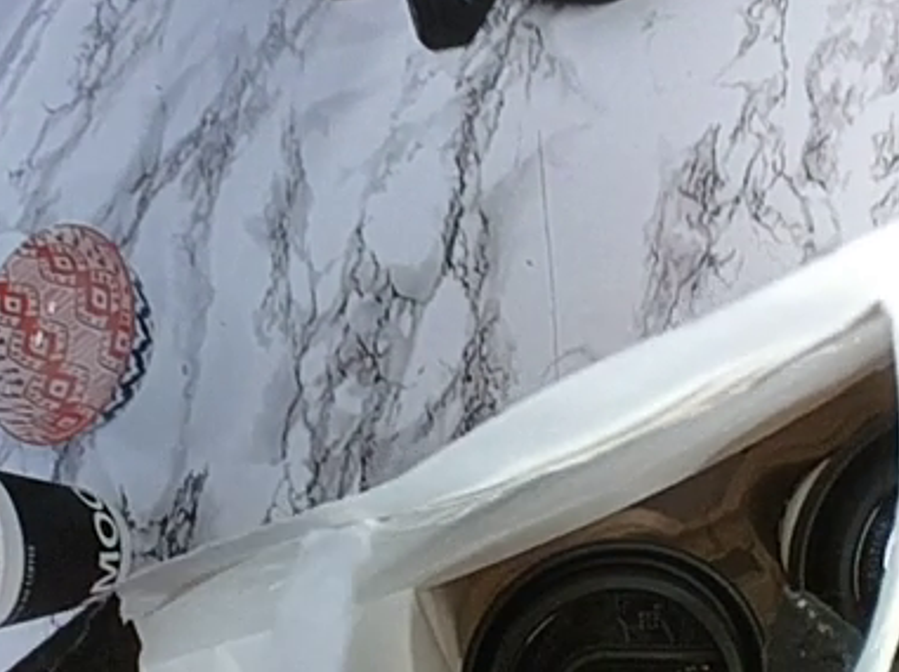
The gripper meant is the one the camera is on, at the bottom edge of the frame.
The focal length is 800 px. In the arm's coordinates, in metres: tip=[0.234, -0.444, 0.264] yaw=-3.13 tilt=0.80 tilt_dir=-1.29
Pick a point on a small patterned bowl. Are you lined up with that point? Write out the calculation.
Small patterned bowl: pixel (62, 328)
Going straight down, the gripper lands at: (609, 545)
Offset right in the image: about -0.299 m
Offset up in the image: about 0.112 m
Image right, in the arm's axes = (cos(yaw), sin(yaw)) = (cos(-3.13), sin(-3.13)) = (-1.000, -0.012)
Image up, in the arm's axes = (-sin(yaw), cos(yaw)) = (0.012, -1.000)
Move = offset right * image right + offset up * image up = -0.299 * (-1.000, -0.012) + 0.112 * (0.012, -1.000) = (0.300, -0.108) m
Goal = tip + move = (0.234, -0.444) + (0.300, -0.108) = (0.534, -0.552) m
Length of the move = sqrt(0.300^2 + (-0.108)^2) = 0.319 m
Lined up (within 0.02 m)? 0.319 >= 0.02, so no
